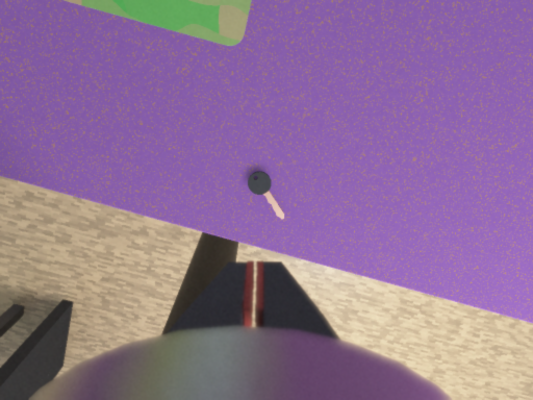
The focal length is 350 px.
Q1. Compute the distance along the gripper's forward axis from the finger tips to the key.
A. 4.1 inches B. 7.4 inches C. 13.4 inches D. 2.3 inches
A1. B

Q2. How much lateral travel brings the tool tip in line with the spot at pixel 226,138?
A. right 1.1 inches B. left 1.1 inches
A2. B

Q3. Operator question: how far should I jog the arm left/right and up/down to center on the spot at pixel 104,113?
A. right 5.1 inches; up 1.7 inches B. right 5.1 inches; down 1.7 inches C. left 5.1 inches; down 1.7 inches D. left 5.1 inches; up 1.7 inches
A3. D

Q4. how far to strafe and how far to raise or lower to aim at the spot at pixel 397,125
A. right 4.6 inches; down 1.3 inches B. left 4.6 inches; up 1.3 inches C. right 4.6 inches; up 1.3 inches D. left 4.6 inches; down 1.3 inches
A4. C

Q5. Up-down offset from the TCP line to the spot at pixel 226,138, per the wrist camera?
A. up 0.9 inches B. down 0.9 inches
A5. A

